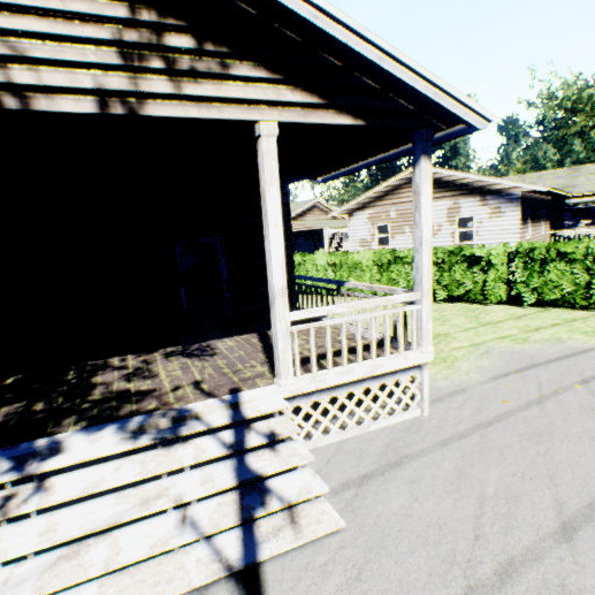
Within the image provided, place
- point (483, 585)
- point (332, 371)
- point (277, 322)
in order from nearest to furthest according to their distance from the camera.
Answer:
point (483, 585) < point (277, 322) < point (332, 371)

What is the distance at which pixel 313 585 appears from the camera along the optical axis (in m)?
3.28

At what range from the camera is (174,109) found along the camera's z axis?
4.05 meters

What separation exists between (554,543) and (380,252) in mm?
13943

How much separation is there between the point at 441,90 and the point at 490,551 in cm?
525

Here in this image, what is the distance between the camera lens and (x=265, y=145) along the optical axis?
180 inches

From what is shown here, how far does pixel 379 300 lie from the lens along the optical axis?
18.6 feet

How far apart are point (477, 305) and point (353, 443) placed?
11023 millimetres

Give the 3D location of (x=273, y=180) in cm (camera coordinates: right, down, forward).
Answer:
(-32, -147, 466)

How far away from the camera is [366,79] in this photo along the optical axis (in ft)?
16.7

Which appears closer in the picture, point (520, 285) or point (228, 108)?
point (228, 108)

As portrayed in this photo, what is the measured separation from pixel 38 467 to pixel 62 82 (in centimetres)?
390

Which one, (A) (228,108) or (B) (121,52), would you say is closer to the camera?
(B) (121,52)

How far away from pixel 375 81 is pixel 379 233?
25303 mm

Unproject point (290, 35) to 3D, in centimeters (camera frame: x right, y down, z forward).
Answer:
(-10, -318, 455)

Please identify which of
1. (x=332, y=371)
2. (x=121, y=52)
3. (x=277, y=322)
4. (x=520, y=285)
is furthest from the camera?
(x=520, y=285)

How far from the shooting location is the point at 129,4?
12.3 feet

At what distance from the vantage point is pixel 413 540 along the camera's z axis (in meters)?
3.75

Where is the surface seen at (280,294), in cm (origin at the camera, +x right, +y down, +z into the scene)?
(-25, -4, 487)

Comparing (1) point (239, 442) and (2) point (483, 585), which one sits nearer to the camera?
(2) point (483, 585)

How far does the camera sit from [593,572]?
3378mm

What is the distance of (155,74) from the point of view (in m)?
3.93

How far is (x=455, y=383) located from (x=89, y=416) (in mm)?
6510
